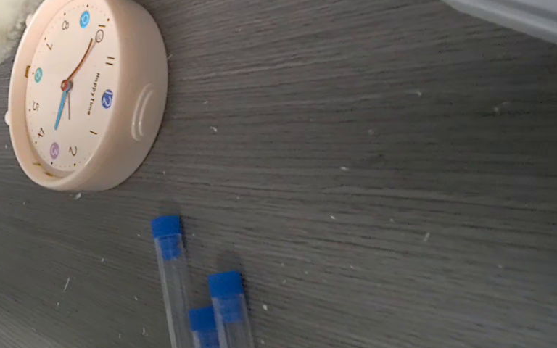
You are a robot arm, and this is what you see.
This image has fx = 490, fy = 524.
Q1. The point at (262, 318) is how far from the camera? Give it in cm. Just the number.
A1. 24.1

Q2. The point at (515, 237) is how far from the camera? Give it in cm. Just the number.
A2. 19.8

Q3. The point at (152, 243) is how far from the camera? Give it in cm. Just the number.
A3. 27.5

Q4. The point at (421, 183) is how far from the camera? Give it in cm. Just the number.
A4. 21.1

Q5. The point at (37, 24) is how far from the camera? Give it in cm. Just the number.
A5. 28.9

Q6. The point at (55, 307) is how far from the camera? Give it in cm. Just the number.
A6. 31.7

